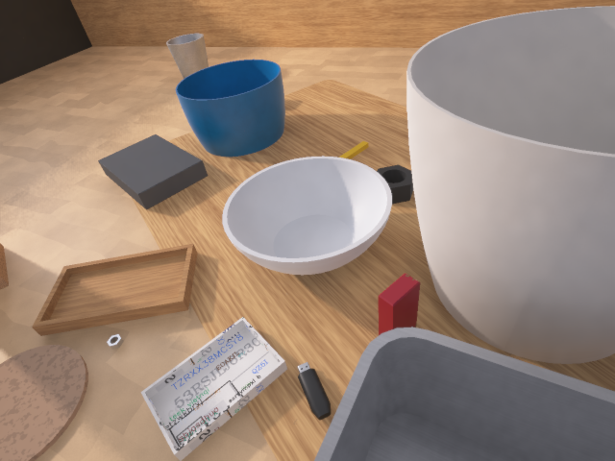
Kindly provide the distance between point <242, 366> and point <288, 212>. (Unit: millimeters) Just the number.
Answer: 161
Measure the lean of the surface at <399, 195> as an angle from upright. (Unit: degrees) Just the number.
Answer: 0
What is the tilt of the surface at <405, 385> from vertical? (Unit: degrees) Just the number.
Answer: 0
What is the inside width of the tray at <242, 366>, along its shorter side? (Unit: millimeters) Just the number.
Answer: 49
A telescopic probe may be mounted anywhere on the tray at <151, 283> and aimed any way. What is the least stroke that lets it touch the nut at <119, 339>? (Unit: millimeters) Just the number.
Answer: 14
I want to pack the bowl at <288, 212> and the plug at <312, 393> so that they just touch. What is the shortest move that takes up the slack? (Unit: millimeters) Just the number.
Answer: 64
